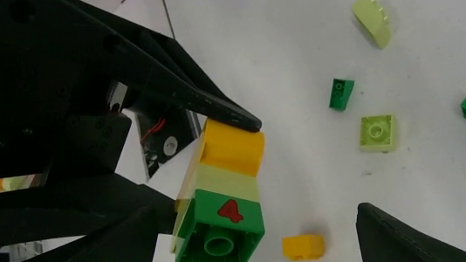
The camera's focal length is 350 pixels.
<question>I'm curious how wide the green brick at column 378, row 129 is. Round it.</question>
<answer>3 cm</answer>
